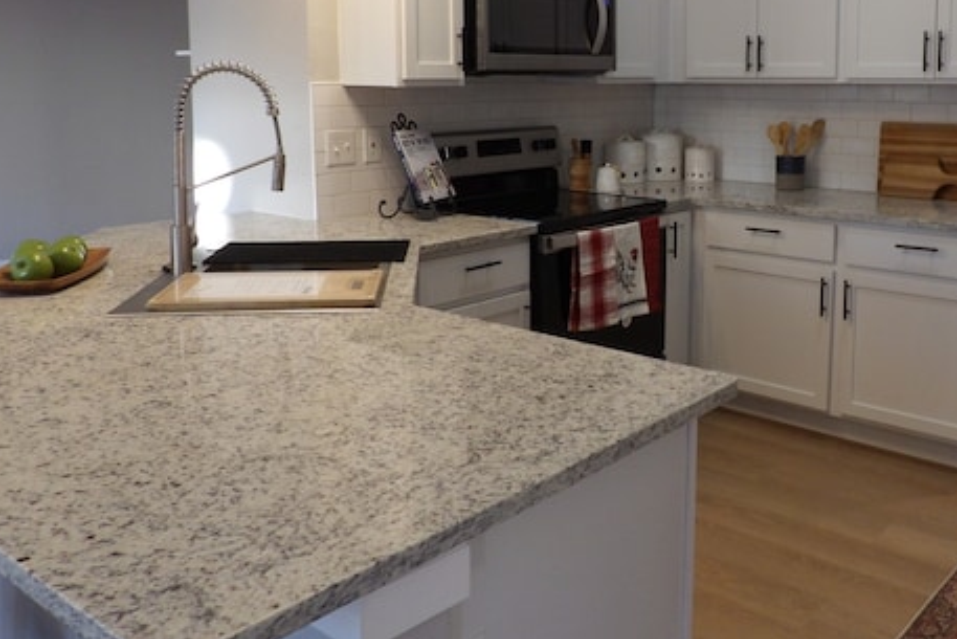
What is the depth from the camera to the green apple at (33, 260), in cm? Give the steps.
Opposite edges: (7, 265), (53, 265)
Actual span parallel to the image plane ~ 9.6 cm
Span in pixels = 53 - 7 = 46 px
Focal length ~ 970 px
Depth = focal length * actual span / span in pixels = 970 * 9.6 / 46 = 202.4 cm
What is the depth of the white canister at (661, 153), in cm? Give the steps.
Opposite edges: (664, 131), (664, 182)
Actual span parallel to the image plane ~ 22.5 cm
Span in pixels = 182 - 131 = 51 px
Depth = focal length * actual span / span in pixels = 970 * 22.5 / 51 = 427.9 cm
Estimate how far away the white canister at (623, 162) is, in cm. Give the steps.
Opposite edges: (626, 134), (626, 184)
Actual span parallel to the image plane ~ 21.5 cm
Span in pixels = 184 - 134 = 50 px
Depth = focal length * actual span / span in pixels = 970 * 21.5 / 50 = 417.1 cm
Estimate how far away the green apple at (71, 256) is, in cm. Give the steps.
Opposite edges: (68, 235), (68, 274)
Actual span parallel to the image plane ~ 8.4 cm
Span in pixels = 274 - 235 = 39 px
Depth = focal length * actual span / span in pixels = 970 * 8.4 / 39 = 208.9 cm
